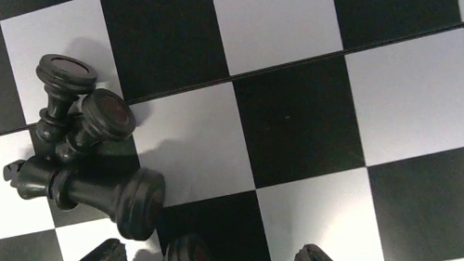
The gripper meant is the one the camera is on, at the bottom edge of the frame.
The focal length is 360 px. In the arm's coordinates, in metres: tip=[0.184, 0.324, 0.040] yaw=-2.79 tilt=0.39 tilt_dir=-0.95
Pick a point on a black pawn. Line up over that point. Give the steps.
Black pawn: at (68, 79)
Spot straight below the gripper: (219, 240)
Error right in the image ~ -0.037 m
Error up in the image ~ 0.048 m
Image right, in the arm's axes = (cos(yaw), sin(yaw)) = (cos(-2.79), sin(-2.79)) = (-0.939, -0.344)
Image up, in the arm's axes = (-sin(yaw), cos(yaw)) = (0.344, -0.939)
Move = error right * image right + error up * image up = -0.037 * (-0.939, -0.344) + 0.048 * (0.344, -0.939) = (0.051, -0.032) m
New position = tip + move = (0.184, 0.324) + (0.051, -0.032) = (0.235, 0.292) m
Distance to move = sqrt(0.051**2 + (-0.032)**2) = 0.060 m
Lined up to begin with (within 0.02 m)? 0.060 >= 0.02, so no
